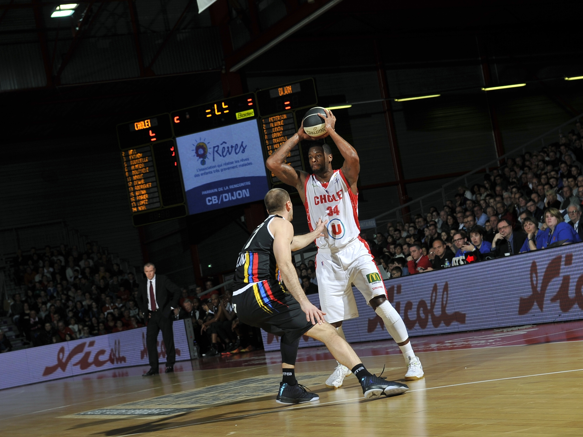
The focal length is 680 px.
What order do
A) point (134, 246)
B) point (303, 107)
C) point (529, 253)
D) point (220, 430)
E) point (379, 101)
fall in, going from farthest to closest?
1. point (134, 246)
2. point (379, 101)
3. point (303, 107)
4. point (529, 253)
5. point (220, 430)

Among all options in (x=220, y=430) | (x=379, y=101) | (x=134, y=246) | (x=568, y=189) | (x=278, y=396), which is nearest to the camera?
(x=220, y=430)

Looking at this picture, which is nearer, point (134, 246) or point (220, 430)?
point (220, 430)

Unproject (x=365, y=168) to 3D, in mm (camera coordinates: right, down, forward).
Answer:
(2414, -1614, 22165)

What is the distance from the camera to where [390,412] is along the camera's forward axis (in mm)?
4667

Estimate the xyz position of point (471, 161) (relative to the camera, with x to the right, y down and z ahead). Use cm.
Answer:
(609, -194, 2312)

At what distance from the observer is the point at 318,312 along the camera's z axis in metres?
5.42

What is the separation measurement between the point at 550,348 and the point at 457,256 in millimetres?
4851

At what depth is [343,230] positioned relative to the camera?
6.43 m

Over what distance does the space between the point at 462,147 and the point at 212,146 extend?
31.3ft

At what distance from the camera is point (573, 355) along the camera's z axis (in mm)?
5962

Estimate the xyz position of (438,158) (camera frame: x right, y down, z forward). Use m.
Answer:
(4.94, -2.03, 22.92)

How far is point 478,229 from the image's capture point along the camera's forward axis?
11790 mm

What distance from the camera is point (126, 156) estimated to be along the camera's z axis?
18.4 metres

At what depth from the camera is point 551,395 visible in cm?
438

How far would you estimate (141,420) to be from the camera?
6.55 meters

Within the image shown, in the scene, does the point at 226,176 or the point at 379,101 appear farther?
the point at 379,101

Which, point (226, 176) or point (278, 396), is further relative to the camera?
point (226, 176)

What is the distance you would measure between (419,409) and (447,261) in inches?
289

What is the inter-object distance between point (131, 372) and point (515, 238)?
9.05 meters

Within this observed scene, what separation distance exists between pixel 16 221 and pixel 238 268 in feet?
75.7

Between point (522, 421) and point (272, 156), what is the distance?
3.36 m

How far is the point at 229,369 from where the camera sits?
11.3 m
